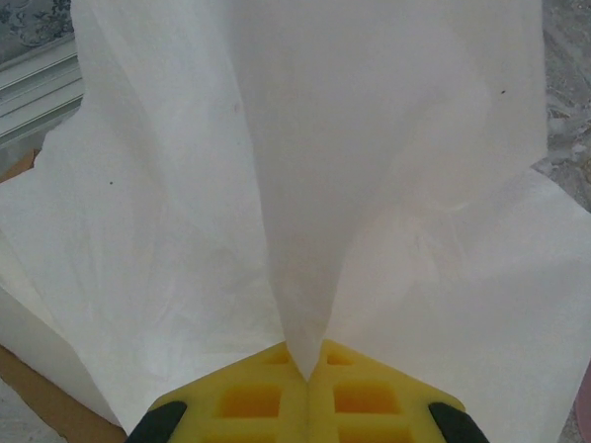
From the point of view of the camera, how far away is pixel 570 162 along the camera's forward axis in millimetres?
273

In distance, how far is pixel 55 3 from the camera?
225 mm

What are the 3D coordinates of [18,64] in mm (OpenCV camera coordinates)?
(-171, -97, 239)

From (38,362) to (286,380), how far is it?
15.5cm

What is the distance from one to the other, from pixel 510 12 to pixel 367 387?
28.7 cm

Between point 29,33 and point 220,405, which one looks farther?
point 29,33

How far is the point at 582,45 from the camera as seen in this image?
275mm

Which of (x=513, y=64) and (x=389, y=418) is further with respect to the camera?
(x=513, y=64)

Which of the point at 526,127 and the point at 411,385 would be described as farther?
the point at 526,127

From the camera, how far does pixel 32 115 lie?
0.745ft

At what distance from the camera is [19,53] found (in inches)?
9.49

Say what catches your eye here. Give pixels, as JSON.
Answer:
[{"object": "white napkin", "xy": [306, 177]}]

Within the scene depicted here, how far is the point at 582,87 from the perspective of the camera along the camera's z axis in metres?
0.275

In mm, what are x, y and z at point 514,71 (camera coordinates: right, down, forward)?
(150, -102, 259)

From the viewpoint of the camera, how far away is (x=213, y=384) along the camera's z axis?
0.228ft

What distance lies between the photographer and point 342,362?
0.258 feet

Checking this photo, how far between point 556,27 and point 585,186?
0.382ft
